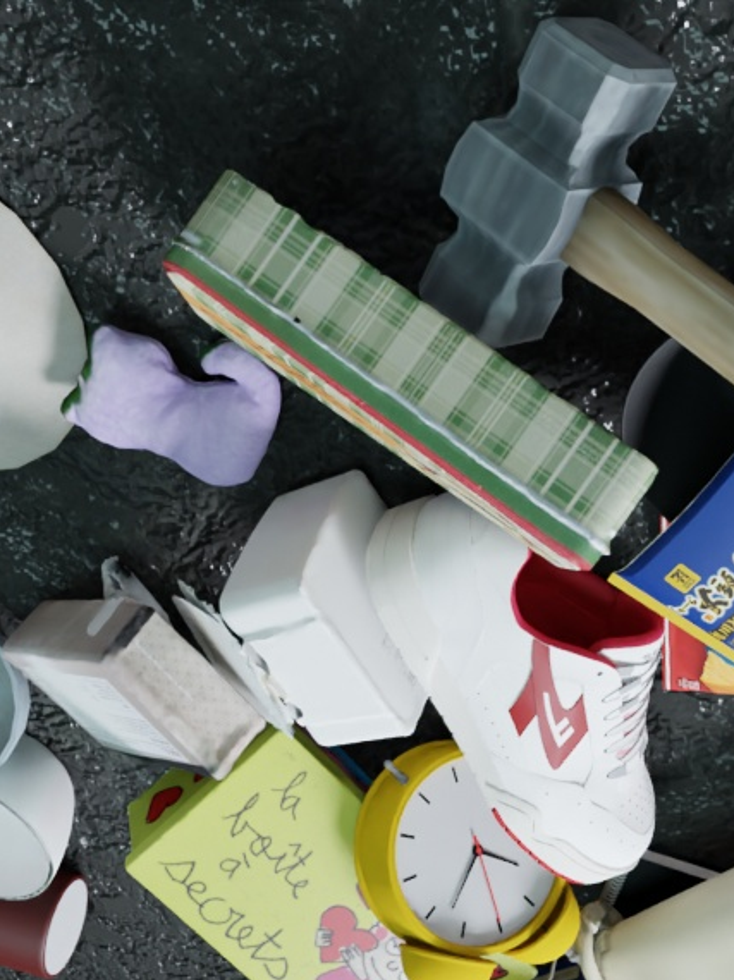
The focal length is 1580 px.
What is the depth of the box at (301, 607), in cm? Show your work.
Endpoints: (290, 491), (346, 745)
Physical size ≈ 13.0 cm
Apparent size = √((346 - 290)² + (745 - 491)²) = 260 px
Depth = focal length · physical size / apparent size = 1580 · 13.0 / 260 = 79.0 cm
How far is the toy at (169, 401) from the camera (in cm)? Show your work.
Endpoints: (88, 361), (274, 433)
Physical size ≈ 9.4 cm
Apparent size = √((274 - 88)² + (433 - 361)²) = 199 px
Depth = focal length · physical size / apparent size = 1580 · 9.4 / 199 = 74.6 cm
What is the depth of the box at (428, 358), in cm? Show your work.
Endpoints: (189, 221), (624, 526)
Physical size ≈ 21.6 cm
Apparent size = √((624 - 189)² + (526 - 221)²) = 531 px
Depth = focal length · physical size / apparent size = 1580 · 21.6 / 531 = 64.3 cm
